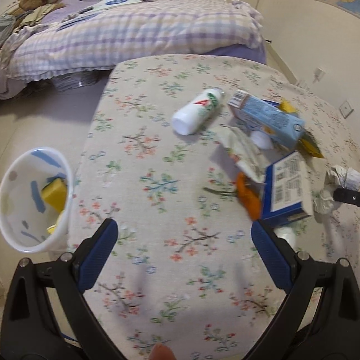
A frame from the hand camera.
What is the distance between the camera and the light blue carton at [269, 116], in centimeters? about 19.8 centimeters
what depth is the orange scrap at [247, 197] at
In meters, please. about 0.194 meters
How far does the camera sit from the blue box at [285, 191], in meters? about 0.163 meters
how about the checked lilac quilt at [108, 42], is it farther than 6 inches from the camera yep
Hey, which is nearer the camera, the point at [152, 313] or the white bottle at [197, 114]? the point at [152, 313]
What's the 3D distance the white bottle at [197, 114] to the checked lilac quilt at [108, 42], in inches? about 17.3 inches
